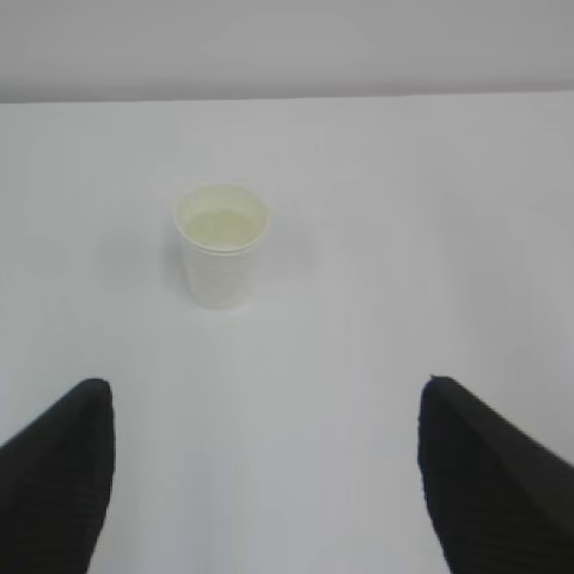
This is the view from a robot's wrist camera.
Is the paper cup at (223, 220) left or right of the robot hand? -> It's left for the paper cup at (223, 220).
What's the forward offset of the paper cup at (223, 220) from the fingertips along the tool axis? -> Around 33.5 cm to go.
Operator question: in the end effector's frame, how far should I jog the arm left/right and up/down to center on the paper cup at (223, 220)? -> Go 3.0 cm to the left and 5.6 cm down.
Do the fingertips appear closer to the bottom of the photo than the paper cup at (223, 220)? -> Yes.
